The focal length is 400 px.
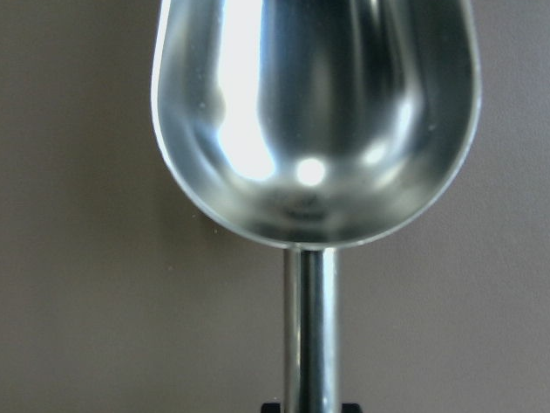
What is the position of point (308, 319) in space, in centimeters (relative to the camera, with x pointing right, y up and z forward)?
(0.9, -3.2, 11.5)

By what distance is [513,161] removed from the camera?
0.17 m

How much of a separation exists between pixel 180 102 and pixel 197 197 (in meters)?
0.03

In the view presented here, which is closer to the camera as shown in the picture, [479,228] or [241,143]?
[241,143]

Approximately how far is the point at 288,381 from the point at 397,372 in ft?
0.29

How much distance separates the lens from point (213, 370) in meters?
0.19

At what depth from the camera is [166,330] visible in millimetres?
191

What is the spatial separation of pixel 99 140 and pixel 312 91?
0.10 meters

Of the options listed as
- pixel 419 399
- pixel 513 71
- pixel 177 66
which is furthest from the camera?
pixel 419 399

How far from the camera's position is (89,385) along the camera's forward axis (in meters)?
0.20

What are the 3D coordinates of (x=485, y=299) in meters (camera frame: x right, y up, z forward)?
(0.092, -0.040, 0.176)

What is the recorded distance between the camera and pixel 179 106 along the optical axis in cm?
13.0

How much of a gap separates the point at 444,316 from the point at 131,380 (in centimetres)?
15.0

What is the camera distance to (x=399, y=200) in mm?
132

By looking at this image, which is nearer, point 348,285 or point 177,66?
point 177,66

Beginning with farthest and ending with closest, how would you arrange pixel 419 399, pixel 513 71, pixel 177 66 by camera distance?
pixel 419 399, pixel 513 71, pixel 177 66

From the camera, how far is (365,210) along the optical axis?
0.13 meters

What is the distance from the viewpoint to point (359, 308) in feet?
0.59

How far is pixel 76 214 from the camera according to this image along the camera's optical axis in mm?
188

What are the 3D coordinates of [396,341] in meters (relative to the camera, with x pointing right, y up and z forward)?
(0.055, -0.061, 0.182)

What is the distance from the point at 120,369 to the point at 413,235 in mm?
152

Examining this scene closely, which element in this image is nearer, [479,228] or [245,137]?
[245,137]

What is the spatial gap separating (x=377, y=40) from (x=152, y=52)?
0.10m
